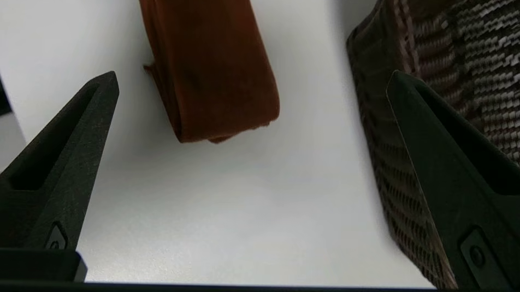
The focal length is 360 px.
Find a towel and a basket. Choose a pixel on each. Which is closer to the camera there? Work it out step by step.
Towel: at (205, 30), depth ≈ 28.5 cm
Basket: at (470, 41), depth ≈ 39.5 cm
Depths: 28.5 < 39.5
Closer to the camera: towel
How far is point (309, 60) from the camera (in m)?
0.362
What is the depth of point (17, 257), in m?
0.061
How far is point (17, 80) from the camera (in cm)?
27.0
